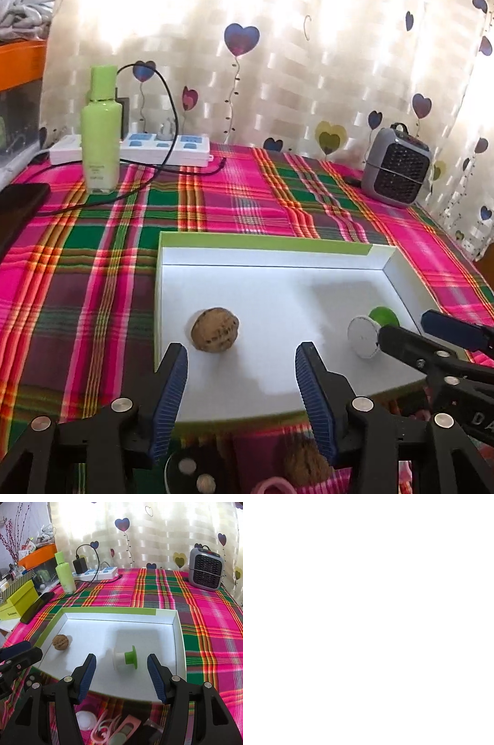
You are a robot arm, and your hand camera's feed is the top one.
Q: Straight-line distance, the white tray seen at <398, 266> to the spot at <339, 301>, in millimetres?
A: 87 millimetres
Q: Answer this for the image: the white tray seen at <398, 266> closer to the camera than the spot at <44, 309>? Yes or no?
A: No
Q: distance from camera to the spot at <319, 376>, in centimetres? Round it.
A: 9 centimetres
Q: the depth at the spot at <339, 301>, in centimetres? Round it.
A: 24 centimetres
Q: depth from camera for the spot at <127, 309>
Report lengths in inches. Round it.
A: 8 inches
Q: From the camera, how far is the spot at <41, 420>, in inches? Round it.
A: 2 inches
